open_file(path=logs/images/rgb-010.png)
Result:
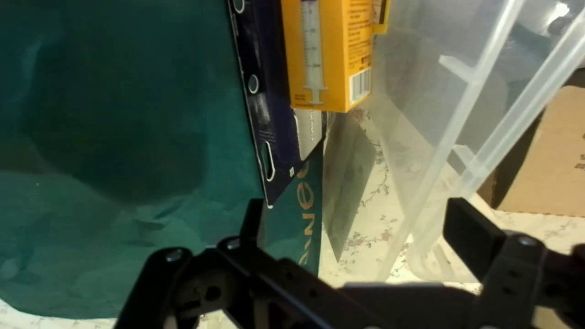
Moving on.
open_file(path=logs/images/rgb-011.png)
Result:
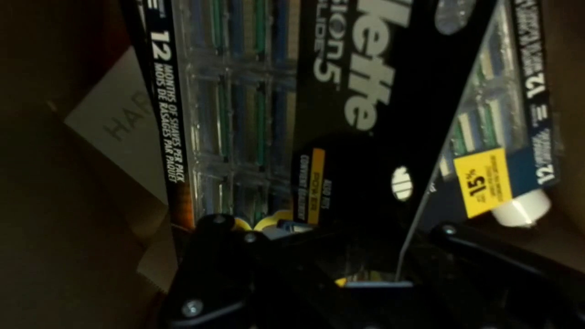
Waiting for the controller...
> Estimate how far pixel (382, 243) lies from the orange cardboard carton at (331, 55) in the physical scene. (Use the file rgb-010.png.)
The estimated distance from pixel (382, 243) to the orange cardboard carton at (331, 55) is 16.7cm.
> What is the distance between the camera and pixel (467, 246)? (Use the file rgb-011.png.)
The camera sees pixel (467, 246) at a depth of 10.4cm.
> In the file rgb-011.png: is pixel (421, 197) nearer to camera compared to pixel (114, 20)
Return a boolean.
True
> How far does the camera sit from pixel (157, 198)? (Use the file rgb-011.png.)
Pixel (157, 198) lies at roughly 23.9cm from the camera.
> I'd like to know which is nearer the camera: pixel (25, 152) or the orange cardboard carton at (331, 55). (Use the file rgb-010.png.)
The nearer to the camera, of pixel (25, 152) and the orange cardboard carton at (331, 55), is pixel (25, 152).
